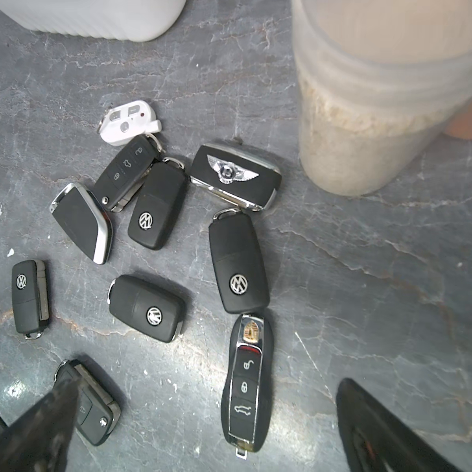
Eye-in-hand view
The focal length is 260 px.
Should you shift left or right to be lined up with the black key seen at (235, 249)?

The black key seen at (235, 249)? right.

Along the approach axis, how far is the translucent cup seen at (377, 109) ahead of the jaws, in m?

Approximately 0.022 m.

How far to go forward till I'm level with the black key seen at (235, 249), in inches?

Approx. 3.7 in.

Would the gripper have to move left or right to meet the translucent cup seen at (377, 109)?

That's right.

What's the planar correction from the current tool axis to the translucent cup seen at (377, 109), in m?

It's 0.048 m right and 0.084 m up in the gripper's frame.

